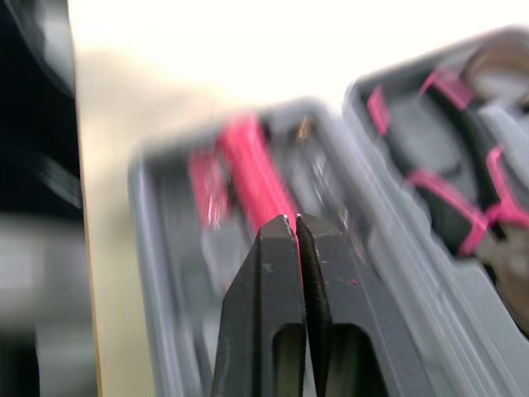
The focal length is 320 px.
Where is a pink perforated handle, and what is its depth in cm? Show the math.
Position in the image: (265, 198)
Opposite edges: (235, 188), (276, 170)
Apparent size = sqrt((276 - 235)^2 + (188 - 170)^2) = 45 px
Actual size: about 2.4 cm
Depth = focal length * actual size / apparent size = 320 * 2.4 / 45 = 17.1 cm
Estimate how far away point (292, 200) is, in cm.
17.2
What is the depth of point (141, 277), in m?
0.16
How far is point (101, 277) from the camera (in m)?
0.18
